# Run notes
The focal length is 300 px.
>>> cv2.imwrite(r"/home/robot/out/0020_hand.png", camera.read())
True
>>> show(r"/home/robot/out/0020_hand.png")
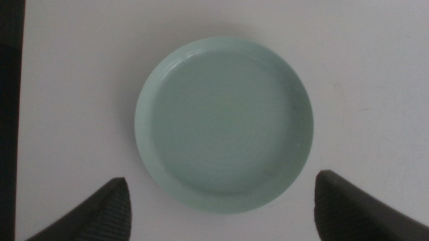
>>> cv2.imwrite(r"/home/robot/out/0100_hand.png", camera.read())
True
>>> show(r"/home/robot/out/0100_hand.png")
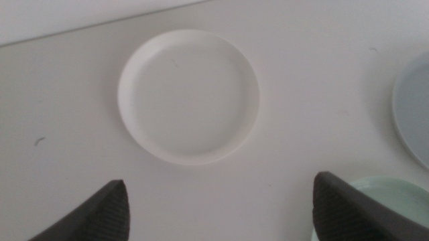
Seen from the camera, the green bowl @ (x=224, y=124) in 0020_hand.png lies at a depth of 33.6 cm.
